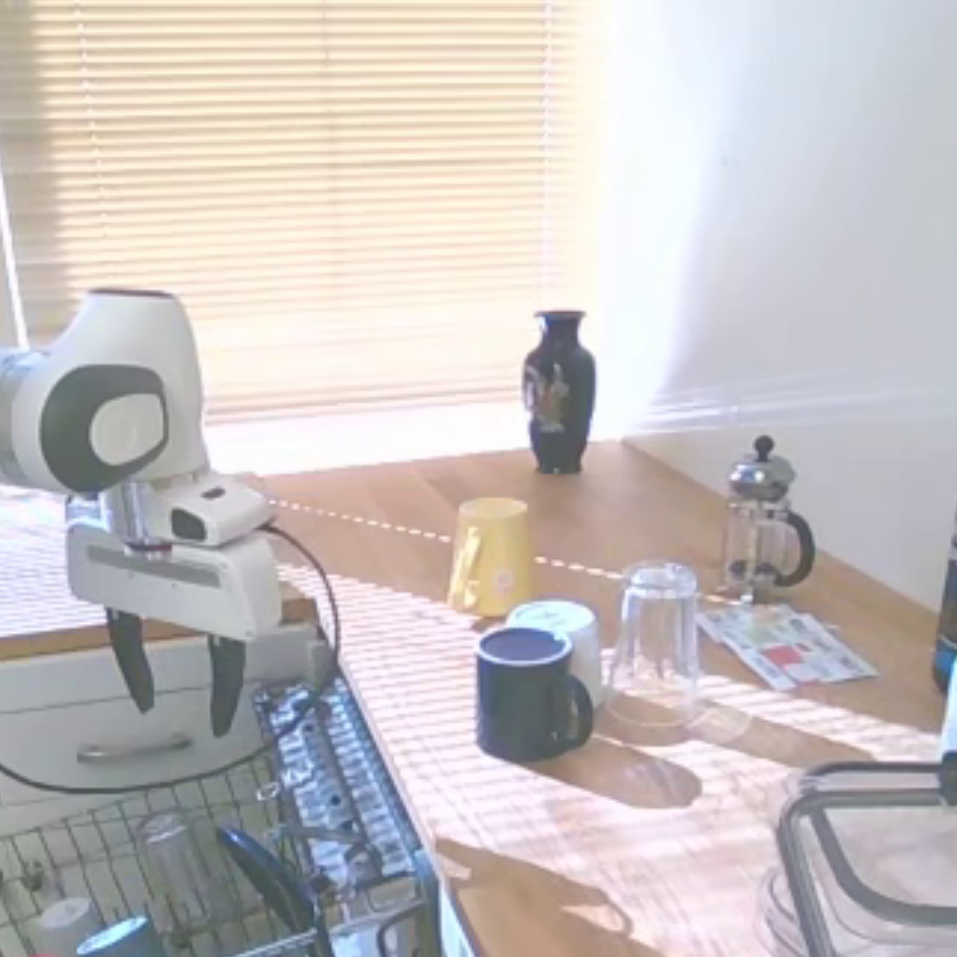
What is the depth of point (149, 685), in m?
1.00
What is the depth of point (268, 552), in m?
0.88
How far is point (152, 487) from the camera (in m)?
0.86
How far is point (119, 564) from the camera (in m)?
0.93
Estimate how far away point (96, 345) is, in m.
0.79
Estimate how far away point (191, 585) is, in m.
0.89
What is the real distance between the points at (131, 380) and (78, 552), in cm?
21.3
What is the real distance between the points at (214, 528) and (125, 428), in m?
0.10
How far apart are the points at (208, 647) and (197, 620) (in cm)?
2.6
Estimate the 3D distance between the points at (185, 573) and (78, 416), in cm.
17.6
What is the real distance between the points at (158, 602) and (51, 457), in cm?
19.0
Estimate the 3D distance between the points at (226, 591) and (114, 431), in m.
0.15
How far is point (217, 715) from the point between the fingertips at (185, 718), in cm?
5.2
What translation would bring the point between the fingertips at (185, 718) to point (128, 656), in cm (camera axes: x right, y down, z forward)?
-4.6, -5.3, -0.6
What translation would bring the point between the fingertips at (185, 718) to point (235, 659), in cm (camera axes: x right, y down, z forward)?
4.8, -5.1, -5.1
